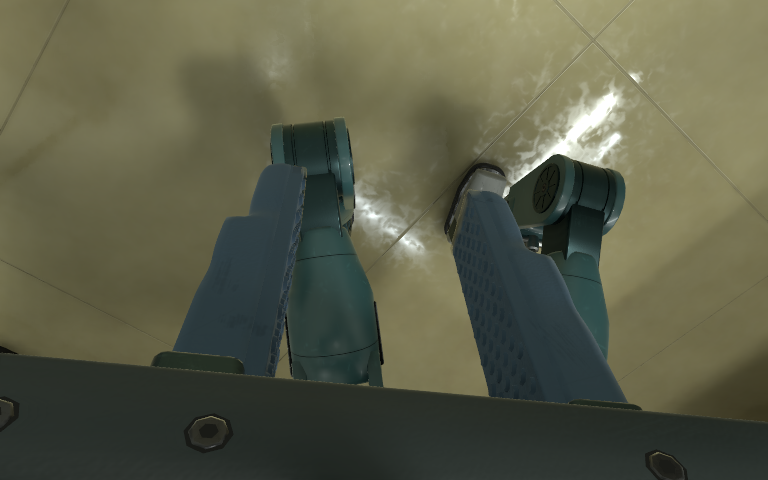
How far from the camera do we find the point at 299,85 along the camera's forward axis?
3.676ft

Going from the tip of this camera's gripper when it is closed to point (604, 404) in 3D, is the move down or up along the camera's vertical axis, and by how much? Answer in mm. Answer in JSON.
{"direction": "down", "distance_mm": 33}

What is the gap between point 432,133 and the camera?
1185 millimetres

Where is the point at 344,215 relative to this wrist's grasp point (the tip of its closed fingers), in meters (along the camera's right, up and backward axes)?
(-0.062, 0.031, -0.735)

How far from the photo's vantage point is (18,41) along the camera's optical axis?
105.7 centimetres

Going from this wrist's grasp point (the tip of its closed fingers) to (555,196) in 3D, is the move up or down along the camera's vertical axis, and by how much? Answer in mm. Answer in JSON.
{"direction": "up", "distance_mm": 52}

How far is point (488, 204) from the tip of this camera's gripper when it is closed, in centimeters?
2.9

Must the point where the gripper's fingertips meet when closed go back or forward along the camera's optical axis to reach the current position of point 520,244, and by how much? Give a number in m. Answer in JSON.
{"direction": "back", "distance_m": 0.024}

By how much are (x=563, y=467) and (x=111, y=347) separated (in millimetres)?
1601

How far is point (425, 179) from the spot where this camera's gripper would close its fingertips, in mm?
1100

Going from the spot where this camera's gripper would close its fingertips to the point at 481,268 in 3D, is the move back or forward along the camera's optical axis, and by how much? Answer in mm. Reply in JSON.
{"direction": "back", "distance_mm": 25}

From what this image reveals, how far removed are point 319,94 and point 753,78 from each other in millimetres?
884

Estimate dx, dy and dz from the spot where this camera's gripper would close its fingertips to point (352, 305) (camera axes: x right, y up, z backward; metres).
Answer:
(-0.036, -0.085, -0.507)

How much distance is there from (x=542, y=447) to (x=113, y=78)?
4.000ft

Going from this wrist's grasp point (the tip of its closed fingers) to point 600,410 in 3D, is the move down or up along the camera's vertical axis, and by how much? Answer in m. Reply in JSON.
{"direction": "down", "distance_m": 0.029}

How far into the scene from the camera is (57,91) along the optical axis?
1.109m

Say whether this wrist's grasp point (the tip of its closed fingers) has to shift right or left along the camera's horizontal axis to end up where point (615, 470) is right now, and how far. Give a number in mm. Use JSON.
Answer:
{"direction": "right", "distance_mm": 26}

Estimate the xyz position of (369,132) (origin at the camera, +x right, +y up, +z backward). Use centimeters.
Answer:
(-3.0, 22.5, -117.9)

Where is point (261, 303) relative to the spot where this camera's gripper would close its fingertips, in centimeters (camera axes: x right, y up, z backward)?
(-2.0, -1.9, 5.6)

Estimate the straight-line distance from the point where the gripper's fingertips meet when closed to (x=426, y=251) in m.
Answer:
1.195
